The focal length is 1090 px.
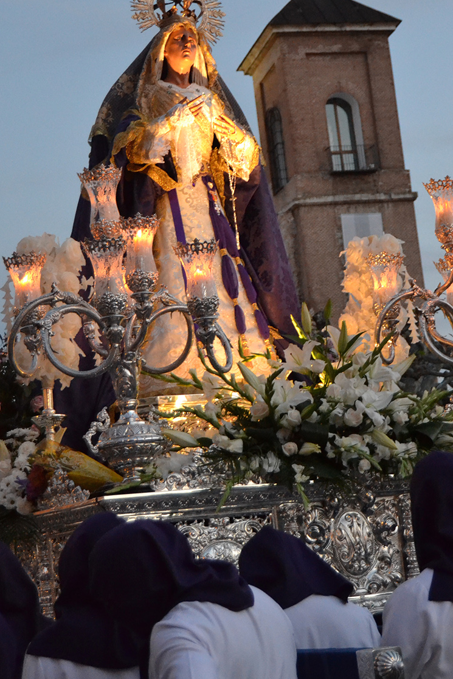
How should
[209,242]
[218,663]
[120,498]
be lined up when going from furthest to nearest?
[209,242] → [120,498] → [218,663]

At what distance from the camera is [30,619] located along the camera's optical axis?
12.9 feet

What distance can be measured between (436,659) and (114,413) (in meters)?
4.03

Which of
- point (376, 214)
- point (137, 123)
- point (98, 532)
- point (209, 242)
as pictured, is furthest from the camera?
point (376, 214)

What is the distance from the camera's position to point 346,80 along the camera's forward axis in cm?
3047

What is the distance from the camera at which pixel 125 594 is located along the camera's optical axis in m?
2.58

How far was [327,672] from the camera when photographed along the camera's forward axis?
300 centimetres

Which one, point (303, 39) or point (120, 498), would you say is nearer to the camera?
point (120, 498)

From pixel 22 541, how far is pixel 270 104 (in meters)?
27.2

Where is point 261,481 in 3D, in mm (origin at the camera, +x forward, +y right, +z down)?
(4873, 157, 631)

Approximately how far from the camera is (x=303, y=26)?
29.8 metres

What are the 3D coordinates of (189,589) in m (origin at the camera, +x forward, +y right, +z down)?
(2.55, -0.09, 0.58)

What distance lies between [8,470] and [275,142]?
2635cm

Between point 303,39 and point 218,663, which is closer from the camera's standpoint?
point 218,663

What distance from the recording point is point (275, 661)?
8.68ft

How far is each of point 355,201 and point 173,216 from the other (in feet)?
74.3

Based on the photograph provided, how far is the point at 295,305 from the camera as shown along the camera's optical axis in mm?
7892

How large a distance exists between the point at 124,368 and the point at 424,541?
2412 millimetres

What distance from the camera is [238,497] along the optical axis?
4.79m

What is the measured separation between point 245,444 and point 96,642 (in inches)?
80.7

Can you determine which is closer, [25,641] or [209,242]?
[25,641]

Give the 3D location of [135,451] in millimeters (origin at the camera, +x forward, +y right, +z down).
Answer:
(5021, -417, 514)

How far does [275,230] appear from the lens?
8164mm
